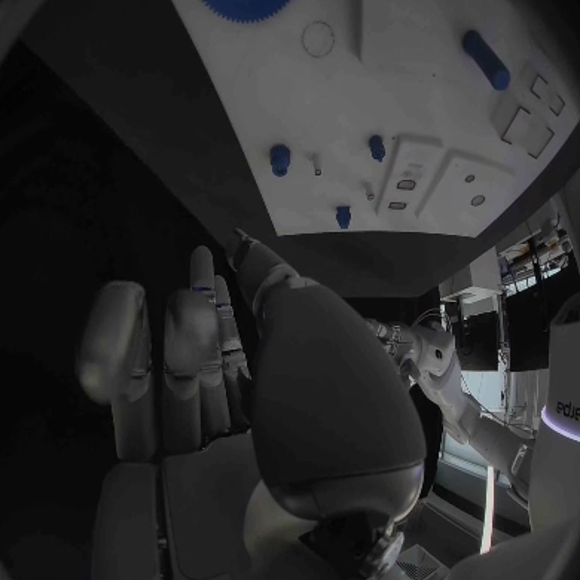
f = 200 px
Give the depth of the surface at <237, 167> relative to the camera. around 21.1 cm
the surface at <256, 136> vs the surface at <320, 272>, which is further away the surface at <320, 272>
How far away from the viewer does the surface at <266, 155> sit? around 19.7 cm
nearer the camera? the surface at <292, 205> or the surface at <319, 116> the surface at <319, 116>
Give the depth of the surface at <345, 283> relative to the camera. around 57.2 cm
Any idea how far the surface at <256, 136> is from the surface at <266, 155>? around 2.4 cm
